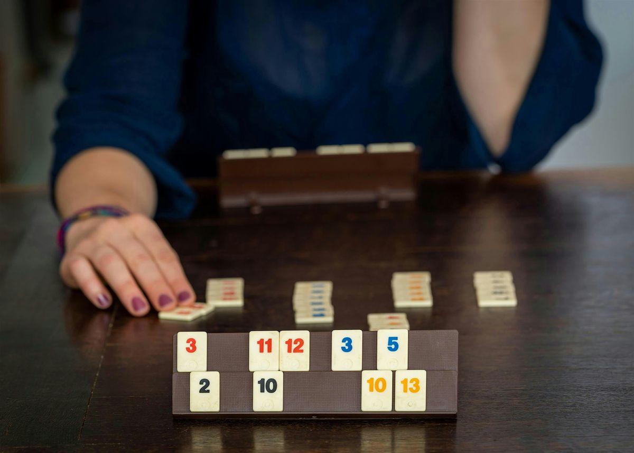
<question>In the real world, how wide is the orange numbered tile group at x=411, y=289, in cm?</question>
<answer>Around 3.3 cm across.</answer>
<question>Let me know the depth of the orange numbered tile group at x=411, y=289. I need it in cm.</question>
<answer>About 100.3 cm.</answer>
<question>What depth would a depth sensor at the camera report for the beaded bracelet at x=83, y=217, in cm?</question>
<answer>It's 109.6 cm away.</answer>
